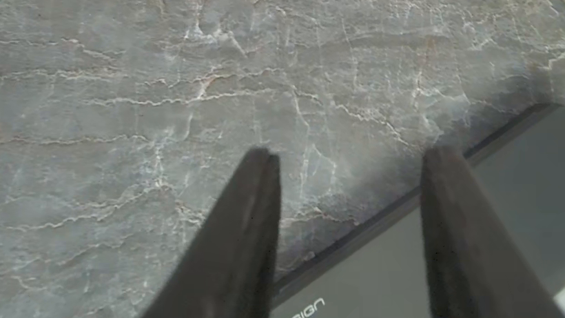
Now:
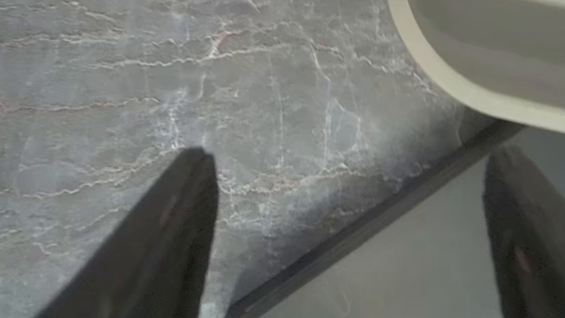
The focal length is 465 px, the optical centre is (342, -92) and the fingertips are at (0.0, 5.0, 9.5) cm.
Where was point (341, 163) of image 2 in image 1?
[315, 207]
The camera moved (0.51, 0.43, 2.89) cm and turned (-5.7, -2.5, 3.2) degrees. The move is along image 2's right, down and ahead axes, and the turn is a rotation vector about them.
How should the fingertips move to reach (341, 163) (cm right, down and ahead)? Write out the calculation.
In image 1: (315, 207)
Lens distortion: small, but non-square pixels can throw off triangulation
Estimated depth ≈ 24.0 cm
Right of the camera ≈ -0.1 cm
Down from the camera ≈ 12.4 cm
From the fingertips = (right, down, depth) − fingertips = (-0.1, 12.4, 24.0) − (0.0, 5.0, 9.5) = (-0.1, 7.4, 14.5) cm
Would closing now pinch that exact spot? no
